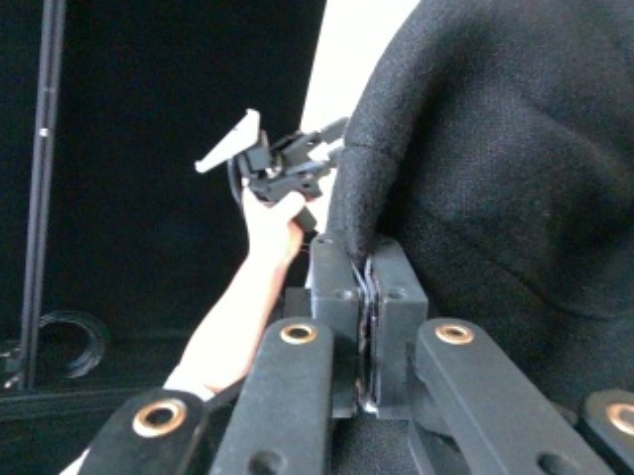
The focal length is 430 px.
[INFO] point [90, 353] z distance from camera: 1.321m
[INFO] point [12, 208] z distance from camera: 1.113m
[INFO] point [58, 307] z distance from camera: 1.250m
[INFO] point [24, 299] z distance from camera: 1.169m
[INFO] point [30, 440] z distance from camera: 1.189m
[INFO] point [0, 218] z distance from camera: 1.109m
